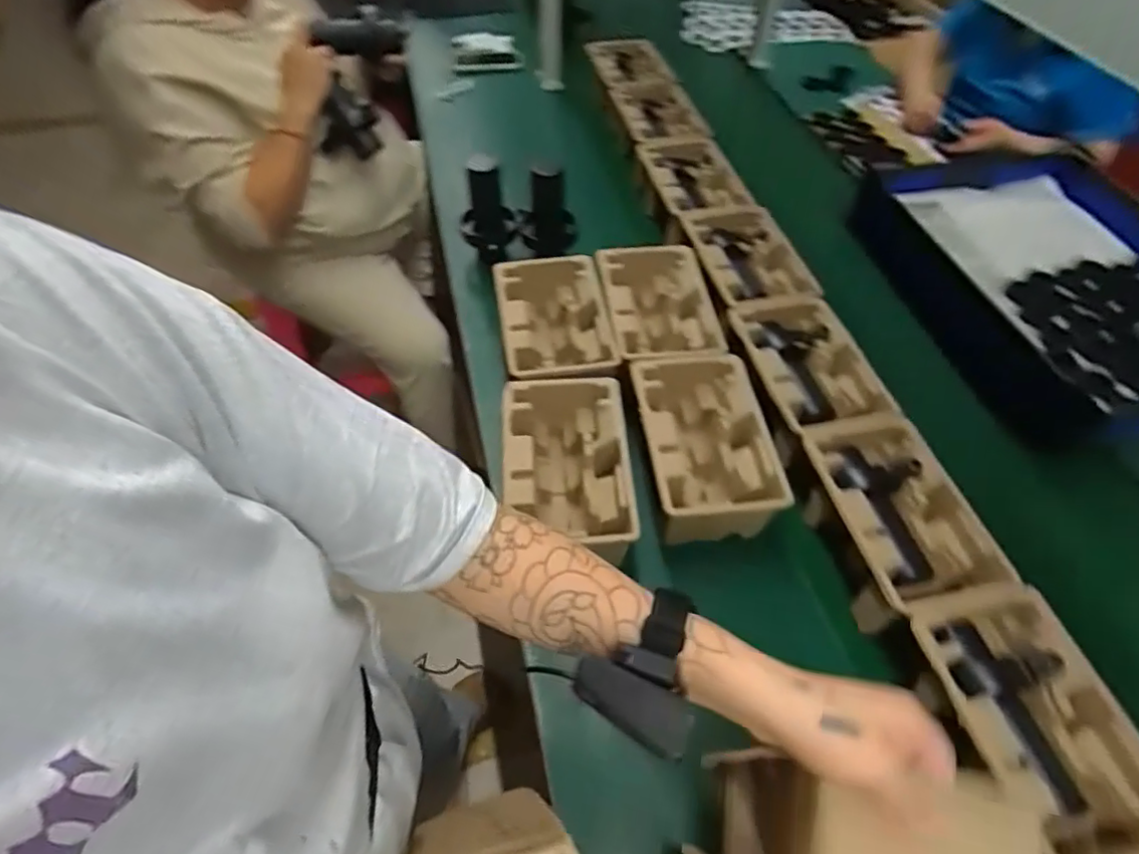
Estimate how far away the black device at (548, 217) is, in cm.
102.2
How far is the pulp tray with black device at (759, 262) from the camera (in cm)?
97.2
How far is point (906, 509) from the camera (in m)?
0.676
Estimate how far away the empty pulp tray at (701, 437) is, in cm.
77.1
